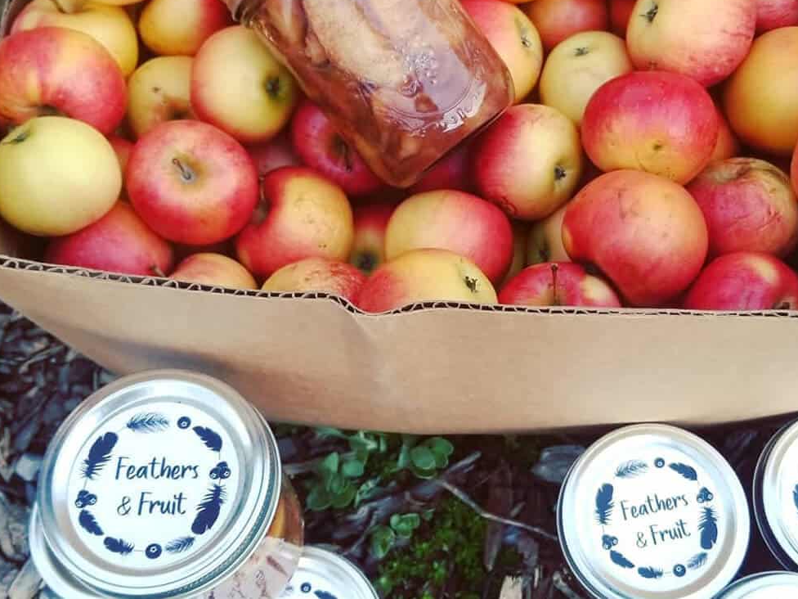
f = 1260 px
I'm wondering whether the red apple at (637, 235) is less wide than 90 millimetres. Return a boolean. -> true
